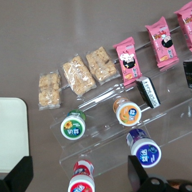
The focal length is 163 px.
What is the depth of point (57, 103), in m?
0.473
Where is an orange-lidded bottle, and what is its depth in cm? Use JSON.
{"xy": [128, 113], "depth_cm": 36.0}
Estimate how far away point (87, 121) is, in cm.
53.9
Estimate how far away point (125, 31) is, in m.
0.492
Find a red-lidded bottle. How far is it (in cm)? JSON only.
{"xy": [81, 185], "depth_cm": 32.5}
